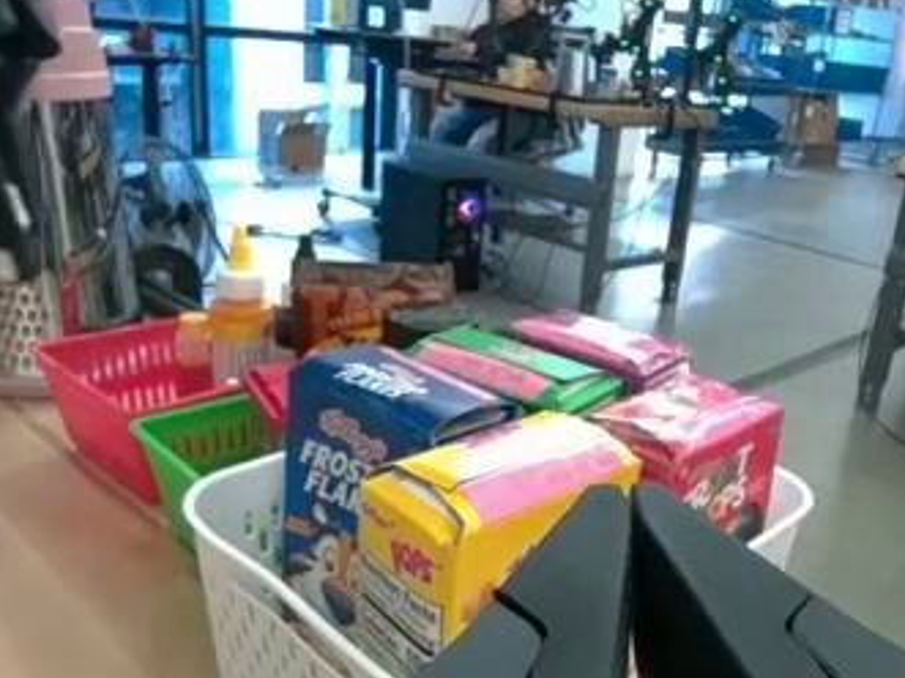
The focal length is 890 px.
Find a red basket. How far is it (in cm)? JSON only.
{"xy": [113, 367], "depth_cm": 49.2}
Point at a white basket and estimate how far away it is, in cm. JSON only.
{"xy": [296, 668], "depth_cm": 25.3}
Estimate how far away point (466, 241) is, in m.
2.76
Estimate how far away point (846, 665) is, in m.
0.06
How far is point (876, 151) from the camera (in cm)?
393.7
